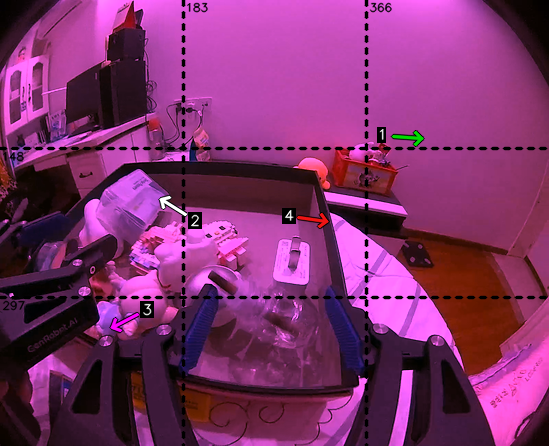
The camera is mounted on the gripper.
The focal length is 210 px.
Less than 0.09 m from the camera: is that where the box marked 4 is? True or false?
False.
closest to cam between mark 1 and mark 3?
Mark 3 is nearer the lens.
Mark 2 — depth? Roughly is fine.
The camera is 0.22 m from mark 2.
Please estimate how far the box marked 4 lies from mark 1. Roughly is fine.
Around 1.32 m.
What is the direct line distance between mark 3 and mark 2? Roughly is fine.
It's about 0.16 m.
